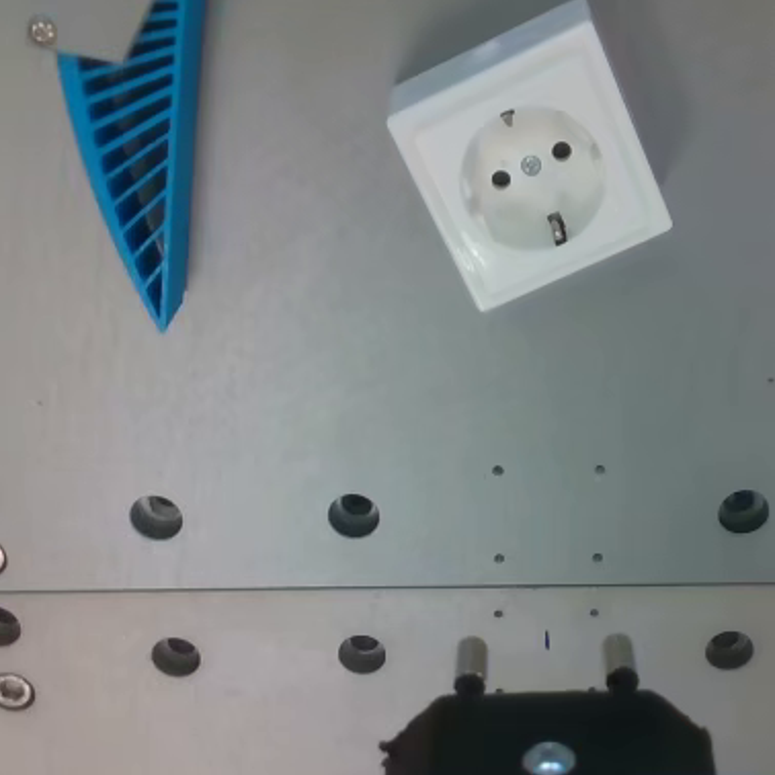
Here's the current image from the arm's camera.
> After a vertical flip of this frame, where would the white socket appear: left or right?
right
> Is a small leftward camera yaw a good way to centre the white socket?
no
